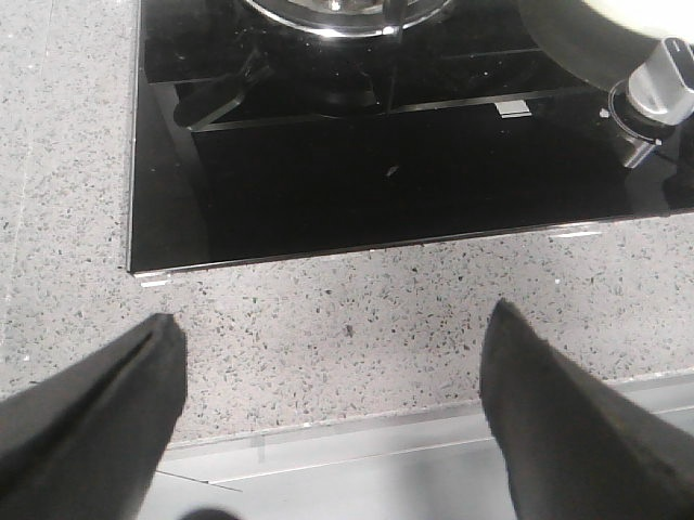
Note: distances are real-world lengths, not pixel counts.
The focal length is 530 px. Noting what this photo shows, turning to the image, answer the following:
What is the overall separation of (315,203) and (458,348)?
0.359 ft

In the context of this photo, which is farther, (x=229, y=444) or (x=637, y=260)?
(x=637, y=260)

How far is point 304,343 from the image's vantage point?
265mm

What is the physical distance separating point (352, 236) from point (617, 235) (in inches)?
5.81

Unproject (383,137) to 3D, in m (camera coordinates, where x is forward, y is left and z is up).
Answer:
(0.320, -0.021, 0.059)

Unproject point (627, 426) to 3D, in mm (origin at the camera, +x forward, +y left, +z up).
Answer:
(72, -38, -26)

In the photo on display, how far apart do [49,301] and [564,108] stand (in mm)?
313

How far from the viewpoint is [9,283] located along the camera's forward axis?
27.4cm

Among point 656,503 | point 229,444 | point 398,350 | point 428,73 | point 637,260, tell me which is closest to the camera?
point 656,503

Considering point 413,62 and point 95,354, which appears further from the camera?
point 413,62

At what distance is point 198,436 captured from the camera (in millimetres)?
244

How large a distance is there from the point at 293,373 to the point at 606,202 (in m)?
0.198

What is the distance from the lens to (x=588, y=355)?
26.7cm

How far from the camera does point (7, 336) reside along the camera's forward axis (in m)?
0.261

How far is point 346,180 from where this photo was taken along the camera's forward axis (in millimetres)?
305

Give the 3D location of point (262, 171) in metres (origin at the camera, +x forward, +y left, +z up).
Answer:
(0.306, 0.049, 0.037)

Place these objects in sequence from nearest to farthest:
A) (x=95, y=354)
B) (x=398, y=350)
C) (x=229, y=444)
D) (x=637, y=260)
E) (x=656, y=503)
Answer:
(x=656, y=503), (x=95, y=354), (x=229, y=444), (x=398, y=350), (x=637, y=260)

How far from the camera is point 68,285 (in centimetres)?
27.4

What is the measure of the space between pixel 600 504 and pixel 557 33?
0.355 meters

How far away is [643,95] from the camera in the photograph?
1.047ft

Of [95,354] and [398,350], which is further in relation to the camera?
[398,350]

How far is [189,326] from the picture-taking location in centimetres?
26.7

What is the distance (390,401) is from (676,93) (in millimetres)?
233
